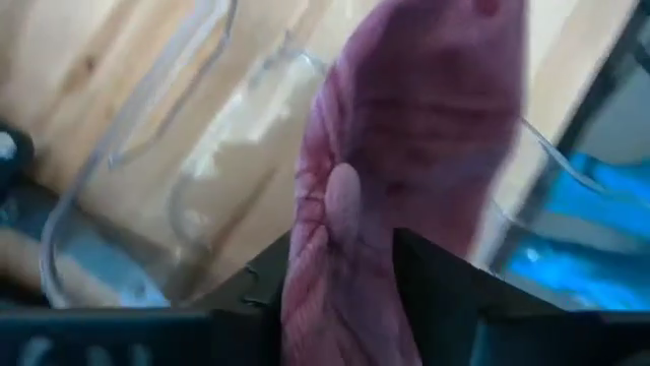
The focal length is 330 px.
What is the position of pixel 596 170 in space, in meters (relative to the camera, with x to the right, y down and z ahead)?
(0.246, -0.014, 0.298)

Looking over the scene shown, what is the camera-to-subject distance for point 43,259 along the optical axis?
18.6 centimetres

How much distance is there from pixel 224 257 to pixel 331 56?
15.6 cm

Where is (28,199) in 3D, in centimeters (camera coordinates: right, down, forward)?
(-16.7, 0.8, 18.2)

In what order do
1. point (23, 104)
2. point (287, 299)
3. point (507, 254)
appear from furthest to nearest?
1. point (507, 254)
2. point (23, 104)
3. point (287, 299)

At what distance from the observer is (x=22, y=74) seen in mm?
184

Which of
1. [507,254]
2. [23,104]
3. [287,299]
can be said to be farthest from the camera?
[507,254]

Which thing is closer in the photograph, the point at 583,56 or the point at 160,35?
the point at 160,35

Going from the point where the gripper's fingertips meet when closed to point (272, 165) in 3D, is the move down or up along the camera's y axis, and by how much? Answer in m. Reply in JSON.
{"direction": "up", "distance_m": 0.033}

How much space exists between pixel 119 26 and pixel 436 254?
218 millimetres

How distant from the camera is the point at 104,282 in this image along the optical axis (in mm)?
197

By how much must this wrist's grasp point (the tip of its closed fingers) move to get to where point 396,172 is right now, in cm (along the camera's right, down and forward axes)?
(1.8, -2.4, 2.4)

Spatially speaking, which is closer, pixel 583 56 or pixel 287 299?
pixel 287 299

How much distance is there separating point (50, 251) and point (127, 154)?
6.9cm

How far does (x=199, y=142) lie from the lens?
0.211 metres

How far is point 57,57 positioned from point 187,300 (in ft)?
0.536

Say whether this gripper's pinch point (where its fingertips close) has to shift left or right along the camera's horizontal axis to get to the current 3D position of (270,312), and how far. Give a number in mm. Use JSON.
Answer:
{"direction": "left", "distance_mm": 20}

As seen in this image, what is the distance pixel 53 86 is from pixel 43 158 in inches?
1.64

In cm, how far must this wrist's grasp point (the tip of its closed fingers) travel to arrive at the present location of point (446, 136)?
6.4

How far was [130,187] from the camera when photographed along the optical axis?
20.3cm

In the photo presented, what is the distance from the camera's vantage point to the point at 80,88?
19.1 centimetres

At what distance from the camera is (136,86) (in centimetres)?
19.9

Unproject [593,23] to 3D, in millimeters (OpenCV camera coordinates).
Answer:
(231, -140, 283)

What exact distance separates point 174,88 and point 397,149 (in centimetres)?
15.1

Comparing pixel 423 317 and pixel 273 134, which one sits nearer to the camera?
pixel 423 317

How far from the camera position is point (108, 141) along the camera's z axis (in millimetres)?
197

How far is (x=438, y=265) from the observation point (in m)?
0.077
